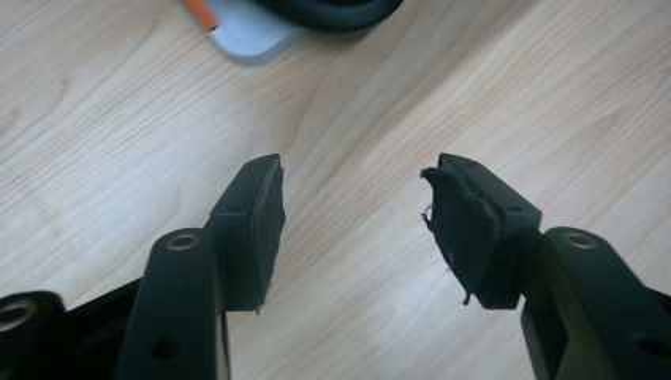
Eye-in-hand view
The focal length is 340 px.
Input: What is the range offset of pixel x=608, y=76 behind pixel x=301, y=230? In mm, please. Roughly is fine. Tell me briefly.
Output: 31 mm, approximately.
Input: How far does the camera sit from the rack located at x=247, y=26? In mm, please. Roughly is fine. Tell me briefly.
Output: 215 mm.
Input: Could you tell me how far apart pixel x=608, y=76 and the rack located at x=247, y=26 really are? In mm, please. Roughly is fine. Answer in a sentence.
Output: I get 241 mm.
